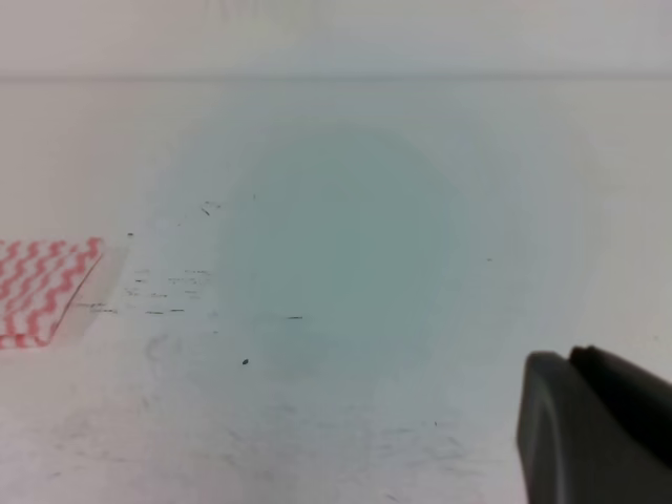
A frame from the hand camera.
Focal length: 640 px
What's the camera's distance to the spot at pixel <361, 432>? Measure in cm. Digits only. 28.1
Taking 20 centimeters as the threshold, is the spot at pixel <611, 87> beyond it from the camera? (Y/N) Y
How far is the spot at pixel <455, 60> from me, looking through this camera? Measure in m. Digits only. 0.528
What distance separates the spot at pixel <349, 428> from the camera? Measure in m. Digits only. 0.283
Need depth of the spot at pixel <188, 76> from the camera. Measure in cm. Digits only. 56.9
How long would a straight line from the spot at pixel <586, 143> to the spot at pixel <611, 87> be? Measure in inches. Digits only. 4.0
